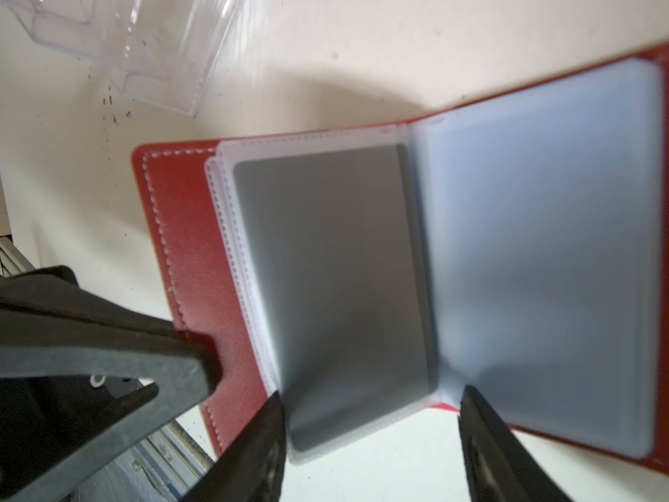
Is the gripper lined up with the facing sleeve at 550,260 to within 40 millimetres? nope
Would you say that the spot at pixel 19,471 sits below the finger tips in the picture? yep
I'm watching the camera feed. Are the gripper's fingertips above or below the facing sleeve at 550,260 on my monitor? below
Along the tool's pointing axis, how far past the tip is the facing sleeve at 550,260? 0.01 metres
